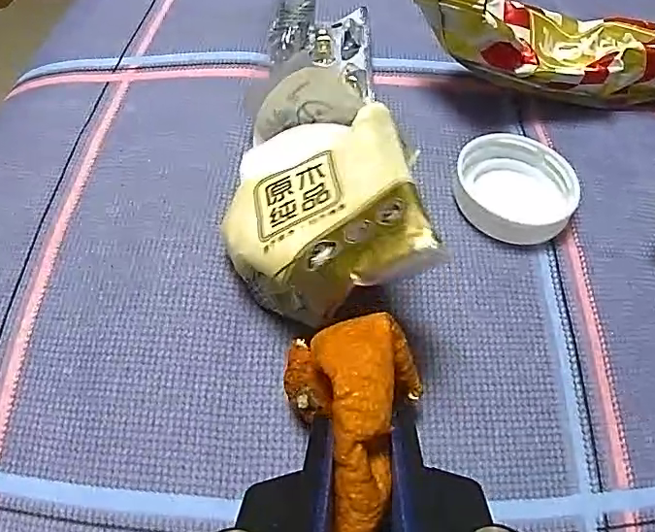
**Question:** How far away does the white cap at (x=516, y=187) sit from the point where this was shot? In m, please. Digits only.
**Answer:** 0.181

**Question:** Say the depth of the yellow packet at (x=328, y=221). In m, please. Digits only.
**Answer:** 0.137

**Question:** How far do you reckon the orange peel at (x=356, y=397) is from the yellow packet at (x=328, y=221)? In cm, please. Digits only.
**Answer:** 4.6

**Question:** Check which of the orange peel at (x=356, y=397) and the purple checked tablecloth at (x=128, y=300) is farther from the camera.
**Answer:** purple checked tablecloth

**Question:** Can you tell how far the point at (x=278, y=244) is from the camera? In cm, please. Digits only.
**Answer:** 14.0

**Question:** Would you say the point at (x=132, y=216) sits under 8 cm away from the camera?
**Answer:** no

